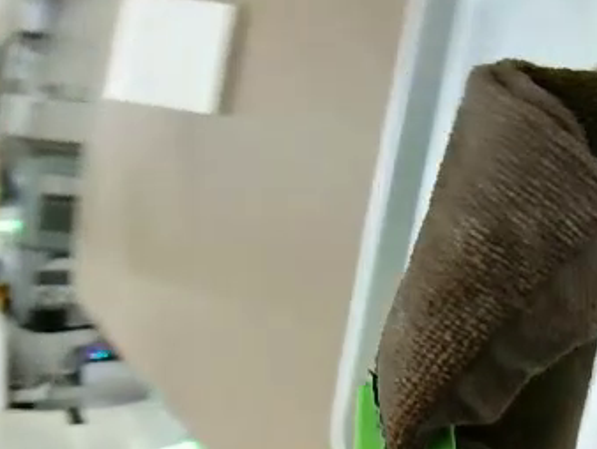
<question>From the camera's point of view, is the surface at column 173, row 308 more than 21 inches away? Write 1 for yes and 0 for no.</question>
<answer>1</answer>
<question>What depth would a depth sensor at the camera report for the surface at column 4, row 163 in inches?</question>
<answer>Roughly 91.1 inches.</answer>
<question>Order the surface at column 377, row 269 and the surface at column 287, row 184 by distance to the camera: which is closest?</question>
<answer>The surface at column 377, row 269 is closer.</answer>
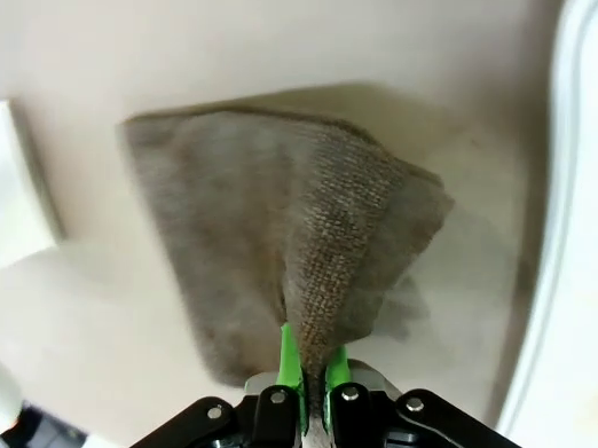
<question>From the camera's point of view, is the surface at column 138, row 6 more than 5 inches away? Write 1 for yes and 0 for no.</question>
<answer>1</answer>
<question>What depth would a depth sensor at the camera report for the surface at column 87, row 10 in inches?</question>
<answer>Roughly 6.7 inches.</answer>
<question>Order the surface at column 451, row 311 and the surface at column 204, row 439 by distance to the camera: which is closest?</question>
<answer>The surface at column 204, row 439 is closer.</answer>
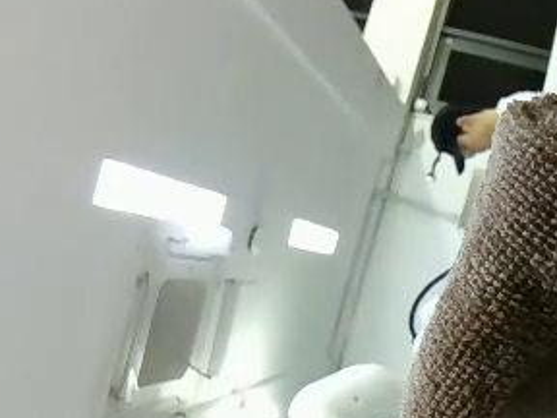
<question>From the camera's point of view, is the surface at column 22, row 31 more than 40 inches away? Write 1 for yes and 0 for no.</question>
<answer>1</answer>
<question>What depth would a depth sensor at the camera report for the surface at column 74, row 149 in inches?</question>
<answer>Roughly 91.4 inches.</answer>
<question>Order the surface at column 428, row 405 and the surface at column 105, row 192 by distance to the camera: which is closest?</question>
<answer>The surface at column 428, row 405 is closer.</answer>
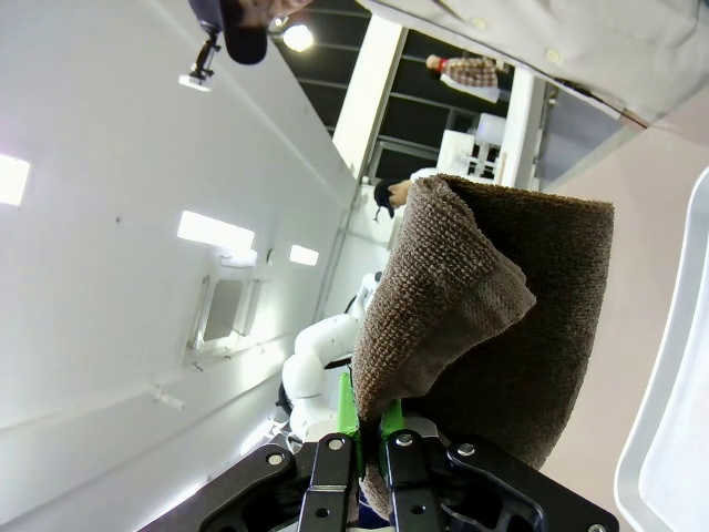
<question>From the camera's point of view, is the surface at column 531, row 119 more than 50 inches away? Write 1 for yes and 0 for no.</question>
<answer>1</answer>
<question>What depth would a depth sensor at the camera report for the surface at column 164, row 180 in inches?</question>
<answer>Roughly 80.8 inches.</answer>
<question>Order the surface at column 266, row 145 and the surface at column 256, row 422 by distance to the camera: which is closest?</question>
<answer>The surface at column 266, row 145 is closer.</answer>
